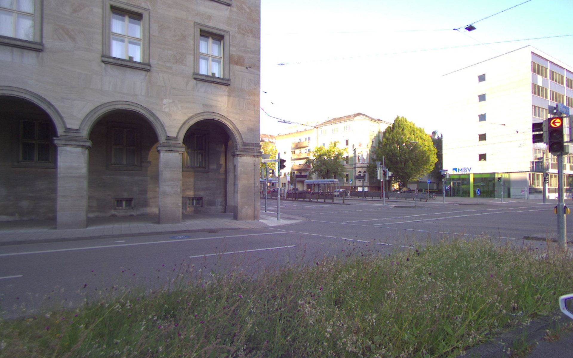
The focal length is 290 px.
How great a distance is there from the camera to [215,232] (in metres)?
11.1

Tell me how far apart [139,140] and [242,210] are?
660 cm

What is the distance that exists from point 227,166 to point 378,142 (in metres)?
55.5

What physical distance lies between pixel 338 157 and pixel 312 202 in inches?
1308

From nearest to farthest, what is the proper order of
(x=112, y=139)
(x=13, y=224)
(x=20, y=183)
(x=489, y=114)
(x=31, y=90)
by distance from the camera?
(x=31, y=90), (x=13, y=224), (x=20, y=183), (x=112, y=139), (x=489, y=114)

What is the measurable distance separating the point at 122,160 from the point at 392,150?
157ft

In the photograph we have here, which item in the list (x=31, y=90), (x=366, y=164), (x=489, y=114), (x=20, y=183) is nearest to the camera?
(x=31, y=90)

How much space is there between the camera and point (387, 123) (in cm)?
5968

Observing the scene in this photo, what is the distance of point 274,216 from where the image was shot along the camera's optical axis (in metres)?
16.3

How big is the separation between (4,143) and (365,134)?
59.5 metres

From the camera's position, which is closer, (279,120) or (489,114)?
(279,120)

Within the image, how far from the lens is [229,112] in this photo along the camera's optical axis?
14.6m

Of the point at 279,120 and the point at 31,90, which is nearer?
the point at 31,90

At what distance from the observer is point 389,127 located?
58.9 meters

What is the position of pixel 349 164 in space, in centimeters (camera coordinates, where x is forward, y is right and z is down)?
(6490, 1333, -357)

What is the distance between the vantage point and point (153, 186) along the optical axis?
1597 cm

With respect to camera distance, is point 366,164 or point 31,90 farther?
point 366,164

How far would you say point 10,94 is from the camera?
34.5ft

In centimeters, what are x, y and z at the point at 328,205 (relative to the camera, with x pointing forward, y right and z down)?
(2589, 349, 203)

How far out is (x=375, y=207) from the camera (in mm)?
22939

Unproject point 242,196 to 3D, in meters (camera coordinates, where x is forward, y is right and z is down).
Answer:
(14.90, -2.34, 0.74)

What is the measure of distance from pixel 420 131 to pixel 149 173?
52915 mm

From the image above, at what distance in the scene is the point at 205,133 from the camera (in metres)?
17.4
